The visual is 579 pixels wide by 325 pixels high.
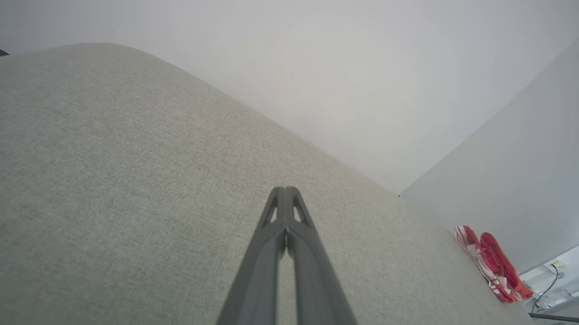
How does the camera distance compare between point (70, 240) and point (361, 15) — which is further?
point (361, 15)

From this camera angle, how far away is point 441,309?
10.83 inches

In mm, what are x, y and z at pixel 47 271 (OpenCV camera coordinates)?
(-144, 68, 124)

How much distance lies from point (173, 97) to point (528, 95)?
0.87 m

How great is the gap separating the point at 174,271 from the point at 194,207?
55 millimetres

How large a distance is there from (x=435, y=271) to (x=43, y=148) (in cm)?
48.2

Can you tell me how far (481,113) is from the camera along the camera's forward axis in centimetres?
61.9

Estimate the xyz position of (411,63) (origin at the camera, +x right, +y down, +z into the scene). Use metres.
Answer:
(0.312, -0.240, 0.557)

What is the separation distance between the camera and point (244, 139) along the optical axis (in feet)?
1.03

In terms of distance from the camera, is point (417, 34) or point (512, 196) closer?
point (417, 34)

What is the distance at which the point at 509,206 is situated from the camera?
2.680 ft

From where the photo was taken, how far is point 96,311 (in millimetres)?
125

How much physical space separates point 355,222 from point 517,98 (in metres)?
0.66

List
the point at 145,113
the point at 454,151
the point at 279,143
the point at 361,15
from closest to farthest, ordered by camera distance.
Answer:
the point at 145,113 < the point at 279,143 < the point at 361,15 < the point at 454,151

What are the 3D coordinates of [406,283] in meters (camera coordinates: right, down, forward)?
(0.147, 0.156, 0.273)

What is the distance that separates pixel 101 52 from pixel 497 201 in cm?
120.8

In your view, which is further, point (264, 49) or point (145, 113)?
point (264, 49)

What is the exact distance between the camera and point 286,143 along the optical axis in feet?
1.24

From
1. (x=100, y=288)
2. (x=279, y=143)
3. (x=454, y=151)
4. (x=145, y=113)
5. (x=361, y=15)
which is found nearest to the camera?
(x=100, y=288)

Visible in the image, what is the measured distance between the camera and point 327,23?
523 millimetres

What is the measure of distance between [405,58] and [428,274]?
49.0 cm

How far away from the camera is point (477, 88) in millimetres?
580

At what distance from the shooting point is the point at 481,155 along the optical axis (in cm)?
69.9
